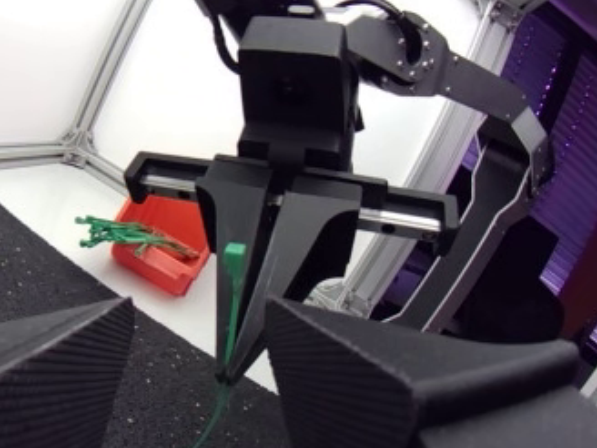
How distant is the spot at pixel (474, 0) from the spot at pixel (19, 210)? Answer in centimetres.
about 96.4 cm

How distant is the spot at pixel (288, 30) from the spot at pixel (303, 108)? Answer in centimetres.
about 3.4 cm

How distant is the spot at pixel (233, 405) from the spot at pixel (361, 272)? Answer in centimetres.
about 45.3 cm

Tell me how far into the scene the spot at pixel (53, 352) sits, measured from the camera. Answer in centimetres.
about 4.8 cm

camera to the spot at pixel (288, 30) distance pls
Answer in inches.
about 6.2 in

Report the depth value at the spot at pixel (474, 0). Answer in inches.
about 28.8 in

